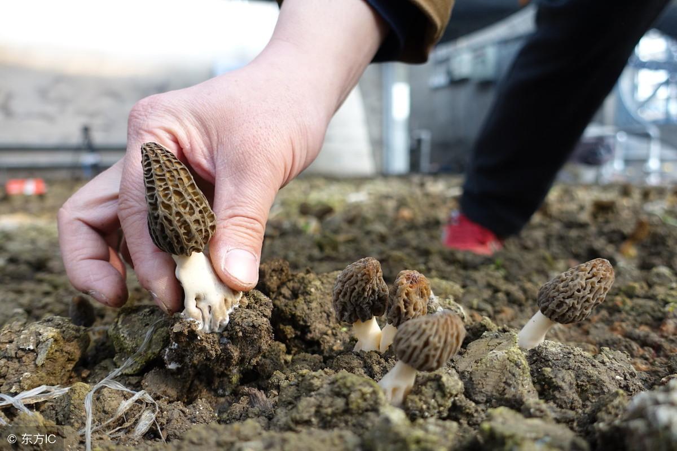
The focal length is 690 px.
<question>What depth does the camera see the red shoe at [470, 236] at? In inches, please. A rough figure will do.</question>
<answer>49 inches from the camera.</answer>
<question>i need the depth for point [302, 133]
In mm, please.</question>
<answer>Estimated at 740 millimetres.</answer>
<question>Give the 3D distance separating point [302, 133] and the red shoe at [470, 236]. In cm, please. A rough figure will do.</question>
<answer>Somewhere around 58 centimetres.</answer>
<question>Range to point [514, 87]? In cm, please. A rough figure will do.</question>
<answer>It's about 112 centimetres away.</answer>
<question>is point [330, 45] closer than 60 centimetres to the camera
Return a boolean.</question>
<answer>false</answer>
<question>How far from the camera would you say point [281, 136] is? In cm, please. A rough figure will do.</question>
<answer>About 71 centimetres.</answer>
